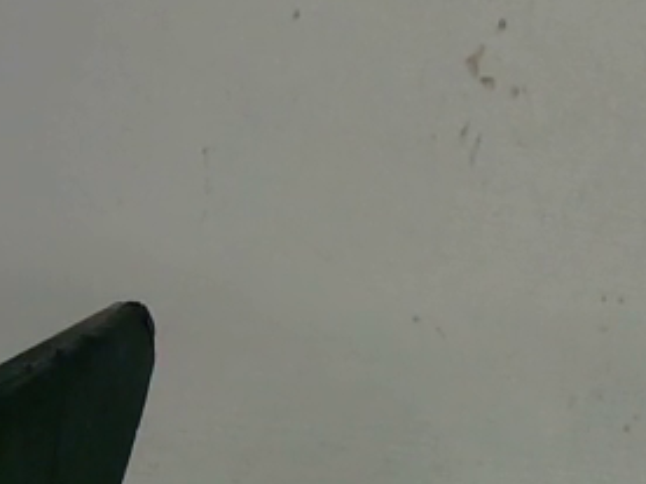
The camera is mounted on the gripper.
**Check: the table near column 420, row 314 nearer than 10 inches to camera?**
No

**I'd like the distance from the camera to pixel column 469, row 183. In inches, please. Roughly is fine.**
17

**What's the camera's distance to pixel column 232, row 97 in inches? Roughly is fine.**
17

